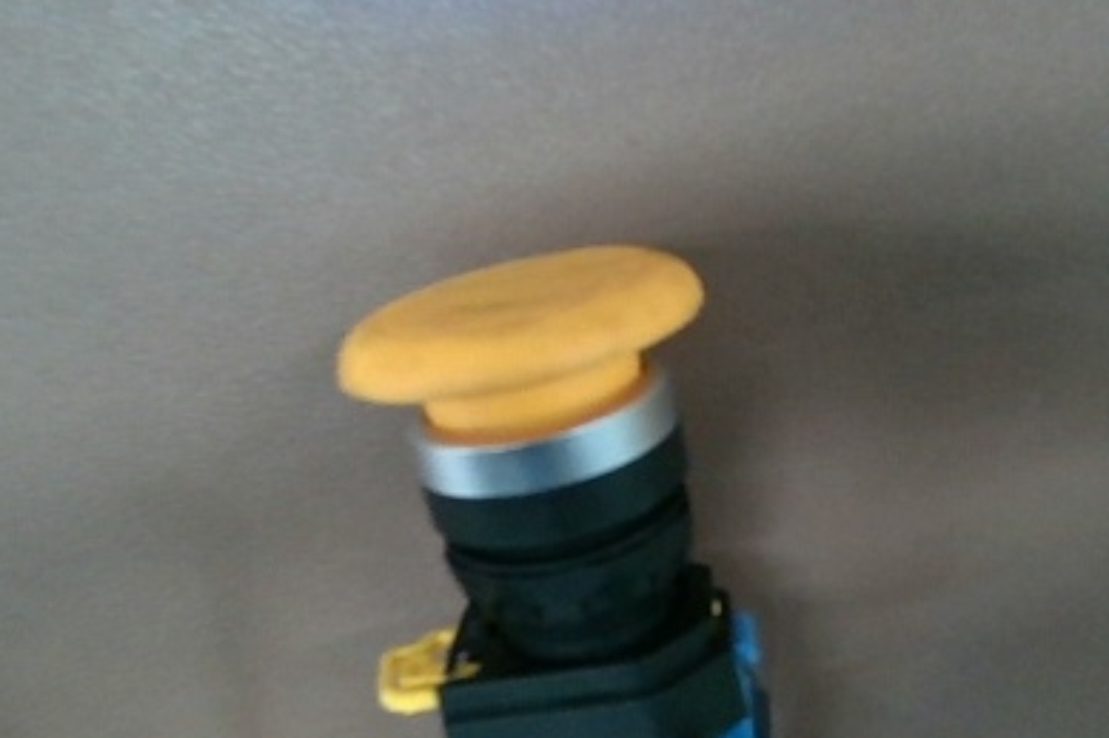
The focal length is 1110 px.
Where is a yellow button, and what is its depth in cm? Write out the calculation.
Pixel: (508, 349)
Opposite edges: (348, 392), (700, 304)
Size in pixels = sqrt((700 - 348)^2 + (392 - 304)^2) = 363 px
Actual size ≈ 3.6 cm
Distance from the camera = focal length * actual size / size in pixels = 1110 * 3.6 / 363 = 11.0 cm
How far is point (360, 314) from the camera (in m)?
0.137
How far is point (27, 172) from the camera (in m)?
0.135
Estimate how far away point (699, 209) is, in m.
0.129
